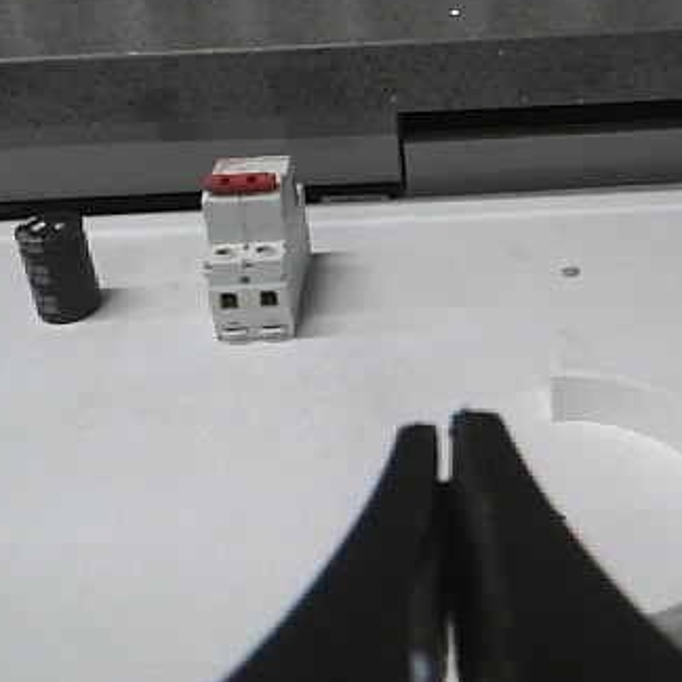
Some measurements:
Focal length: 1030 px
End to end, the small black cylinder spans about 5.3 centimetres.
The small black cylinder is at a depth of 47.5 centimetres.
